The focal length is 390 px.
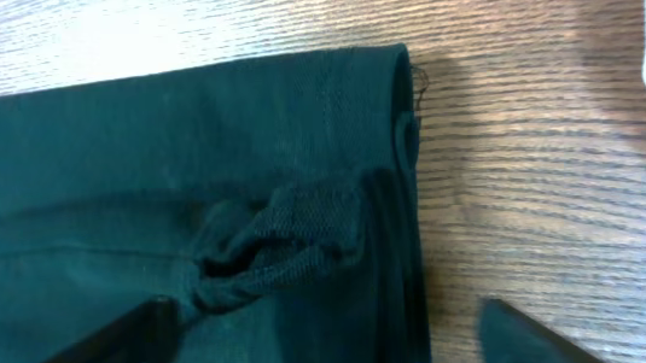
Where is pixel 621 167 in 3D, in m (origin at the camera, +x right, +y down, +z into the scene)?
(0.079, -0.004, 0.101)

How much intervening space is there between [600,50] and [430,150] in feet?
0.169

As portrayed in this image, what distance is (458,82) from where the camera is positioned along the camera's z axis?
4.51 inches

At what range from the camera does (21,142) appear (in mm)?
171

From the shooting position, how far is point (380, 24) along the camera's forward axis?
0.122 meters

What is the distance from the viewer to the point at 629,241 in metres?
0.102

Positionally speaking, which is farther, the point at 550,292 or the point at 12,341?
the point at 12,341

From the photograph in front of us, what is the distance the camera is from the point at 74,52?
168mm

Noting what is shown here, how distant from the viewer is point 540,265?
0.110 m

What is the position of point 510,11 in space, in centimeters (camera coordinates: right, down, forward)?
(5.3, -4.8, 10.9)

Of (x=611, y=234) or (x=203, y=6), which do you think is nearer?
(x=611, y=234)

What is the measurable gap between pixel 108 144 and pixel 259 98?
0.232 feet

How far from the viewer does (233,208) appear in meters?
0.129

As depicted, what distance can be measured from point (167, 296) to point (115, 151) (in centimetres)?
5.9

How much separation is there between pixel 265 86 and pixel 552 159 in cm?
8.6

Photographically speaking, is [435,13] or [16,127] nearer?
[435,13]

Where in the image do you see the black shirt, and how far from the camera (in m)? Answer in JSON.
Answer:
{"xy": [89, 163], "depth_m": 0.156}

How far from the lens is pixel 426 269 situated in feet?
0.396

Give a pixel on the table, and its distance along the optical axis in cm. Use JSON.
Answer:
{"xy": [525, 163], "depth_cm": 10.9}
